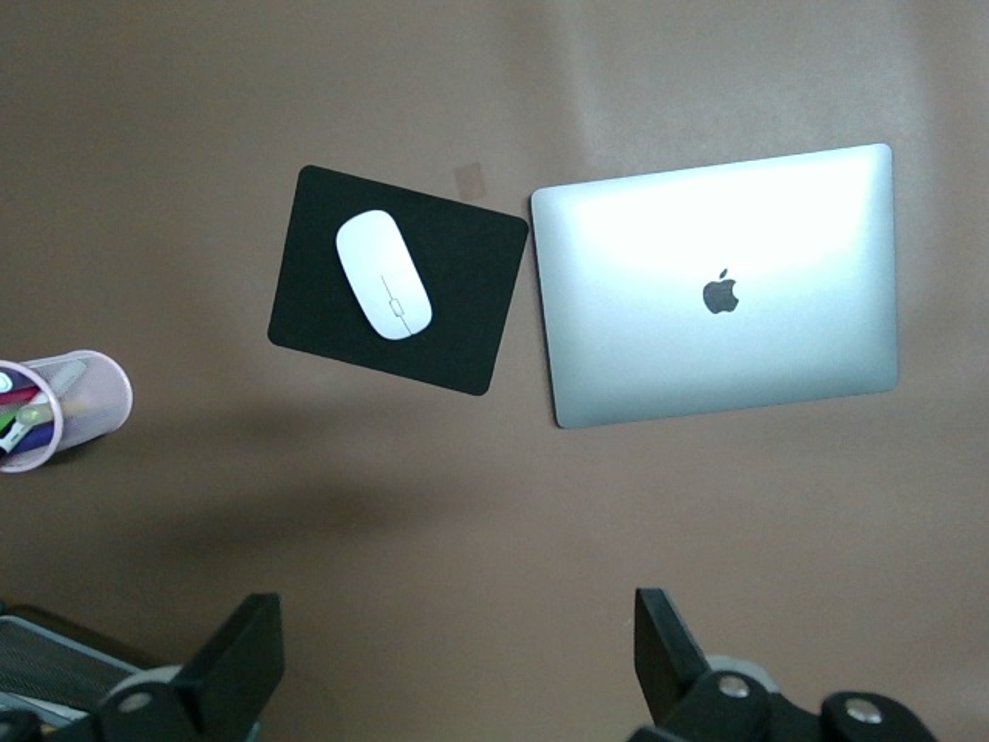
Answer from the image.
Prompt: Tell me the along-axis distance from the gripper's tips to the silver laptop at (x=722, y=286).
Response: 36.0cm

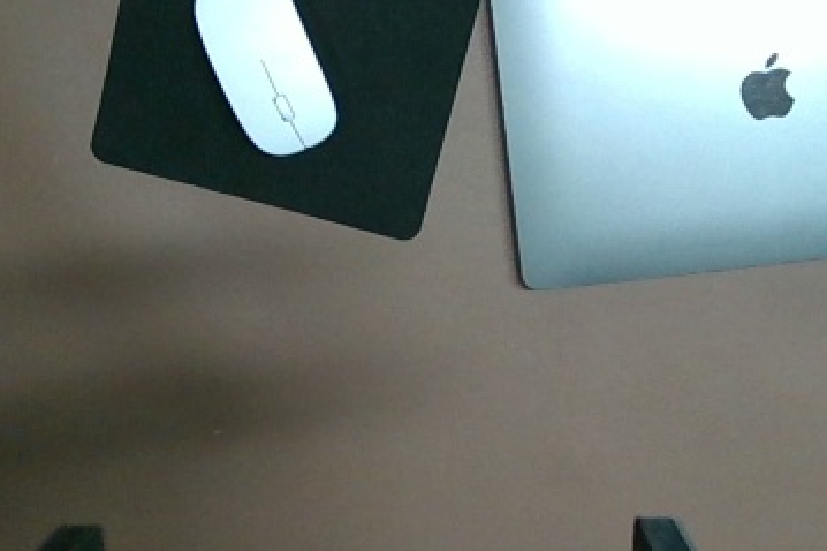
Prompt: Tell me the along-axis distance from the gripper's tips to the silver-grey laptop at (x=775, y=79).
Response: 35.9cm

